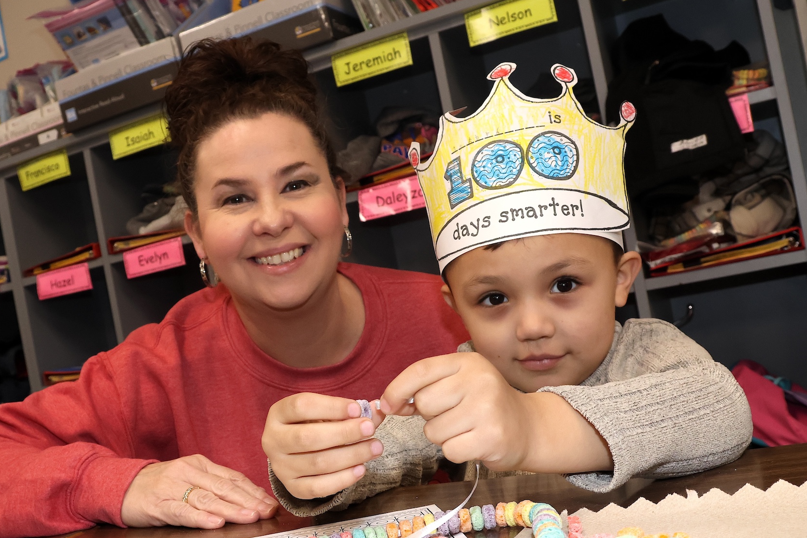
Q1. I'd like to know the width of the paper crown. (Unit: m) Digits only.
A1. 0.2

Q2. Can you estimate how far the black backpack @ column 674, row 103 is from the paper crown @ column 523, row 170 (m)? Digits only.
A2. 0.6

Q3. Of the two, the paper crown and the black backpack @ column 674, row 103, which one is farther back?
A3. black backpack

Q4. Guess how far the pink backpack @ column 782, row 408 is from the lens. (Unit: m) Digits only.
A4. 1.5

